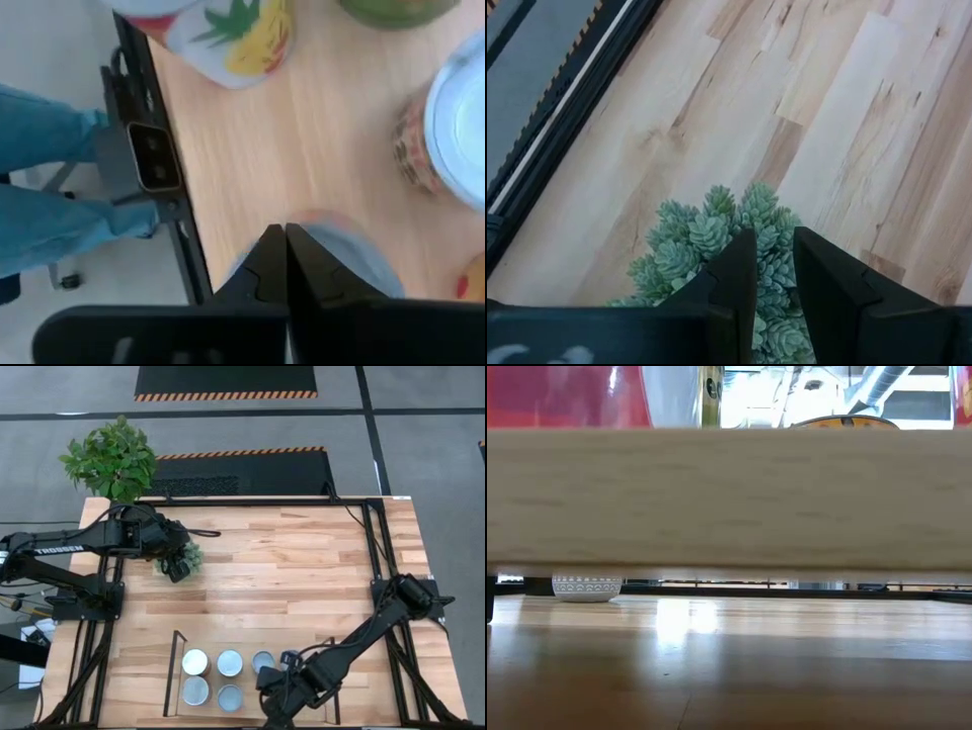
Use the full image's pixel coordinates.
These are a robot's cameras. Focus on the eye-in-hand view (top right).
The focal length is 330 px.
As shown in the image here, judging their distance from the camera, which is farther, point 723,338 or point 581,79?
point 581,79

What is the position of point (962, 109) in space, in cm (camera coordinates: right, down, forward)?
(22.2, -6.9, 30.1)

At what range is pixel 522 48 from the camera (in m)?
1.625

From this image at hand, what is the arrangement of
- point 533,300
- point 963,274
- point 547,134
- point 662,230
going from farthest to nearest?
1. point 547,134
2. point 533,300
3. point 963,274
4. point 662,230

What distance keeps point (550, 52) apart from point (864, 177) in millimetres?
1715

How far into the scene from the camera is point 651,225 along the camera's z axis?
32.8 centimetres

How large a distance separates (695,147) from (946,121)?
0.804 feet

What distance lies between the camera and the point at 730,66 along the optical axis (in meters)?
0.360

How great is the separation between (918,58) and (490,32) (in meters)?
2.049

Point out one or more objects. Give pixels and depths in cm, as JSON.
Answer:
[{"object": "small succulent", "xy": [720, 238], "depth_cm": 18.0}]

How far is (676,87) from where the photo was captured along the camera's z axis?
0.365m

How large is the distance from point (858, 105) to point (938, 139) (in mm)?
80

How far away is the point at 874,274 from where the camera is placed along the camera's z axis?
70mm

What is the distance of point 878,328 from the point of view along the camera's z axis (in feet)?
0.166

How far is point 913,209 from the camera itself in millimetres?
286

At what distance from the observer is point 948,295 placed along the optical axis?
0.862 ft

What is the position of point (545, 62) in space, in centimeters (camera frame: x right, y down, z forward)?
(-85.9, -56.2, 157.0)

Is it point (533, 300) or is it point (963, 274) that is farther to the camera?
point (533, 300)
